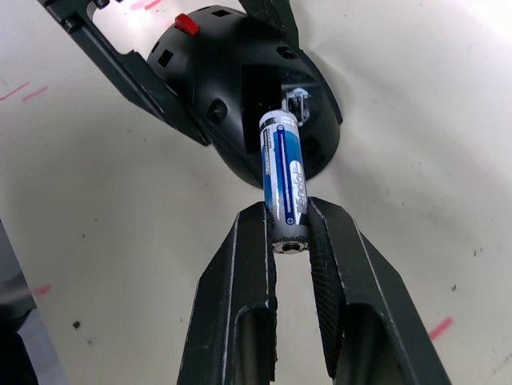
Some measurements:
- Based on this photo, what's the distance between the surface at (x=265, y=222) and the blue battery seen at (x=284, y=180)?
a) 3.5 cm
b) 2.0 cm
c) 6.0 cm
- b
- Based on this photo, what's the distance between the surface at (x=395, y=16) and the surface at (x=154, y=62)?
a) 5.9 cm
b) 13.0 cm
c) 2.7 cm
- b
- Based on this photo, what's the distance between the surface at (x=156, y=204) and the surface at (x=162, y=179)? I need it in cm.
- 1.2 cm.
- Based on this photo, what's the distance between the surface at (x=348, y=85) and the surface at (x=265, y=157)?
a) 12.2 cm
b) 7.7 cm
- b
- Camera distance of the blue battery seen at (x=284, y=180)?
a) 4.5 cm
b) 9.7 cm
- b
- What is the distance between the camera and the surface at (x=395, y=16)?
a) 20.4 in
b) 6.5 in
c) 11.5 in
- b
